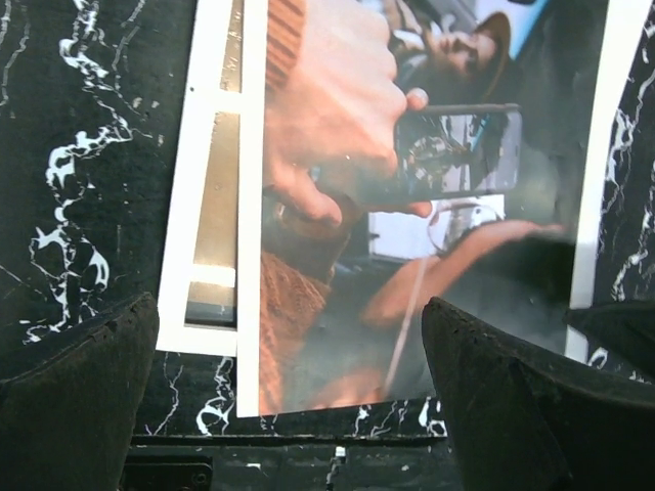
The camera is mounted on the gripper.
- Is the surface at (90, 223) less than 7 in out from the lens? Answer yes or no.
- no
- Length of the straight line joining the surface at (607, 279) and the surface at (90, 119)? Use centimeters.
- approx. 47.9 cm
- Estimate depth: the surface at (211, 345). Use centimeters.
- approx. 32.5 cm
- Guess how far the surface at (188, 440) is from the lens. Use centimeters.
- approx. 35.7 cm
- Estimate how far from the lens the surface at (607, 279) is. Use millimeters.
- approx. 452 mm
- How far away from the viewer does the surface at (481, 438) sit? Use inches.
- approx. 4.1 in
